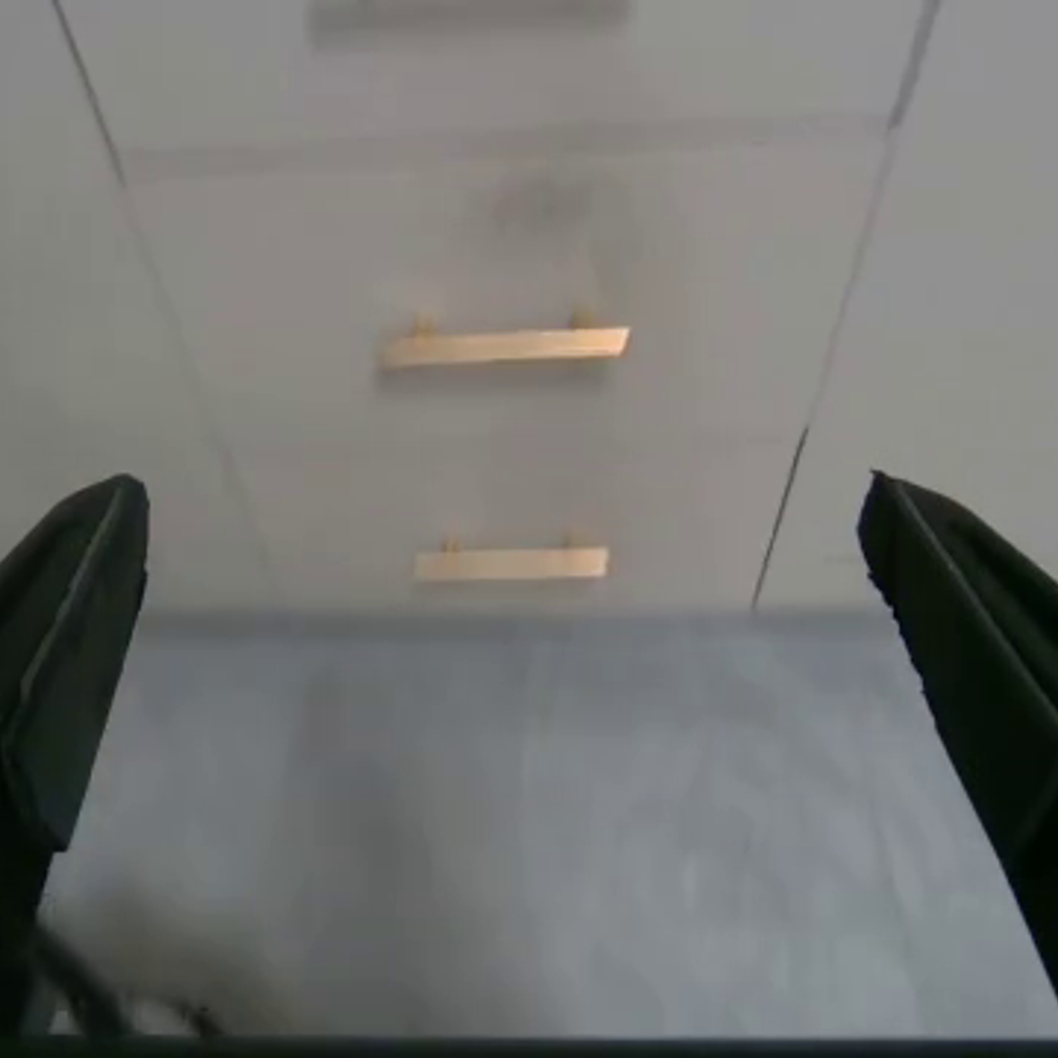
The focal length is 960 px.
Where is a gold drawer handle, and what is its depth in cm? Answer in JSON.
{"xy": [583, 342], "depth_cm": 59.5}
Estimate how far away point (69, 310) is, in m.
0.609
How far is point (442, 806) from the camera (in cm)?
80.2
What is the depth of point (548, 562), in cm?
79.7
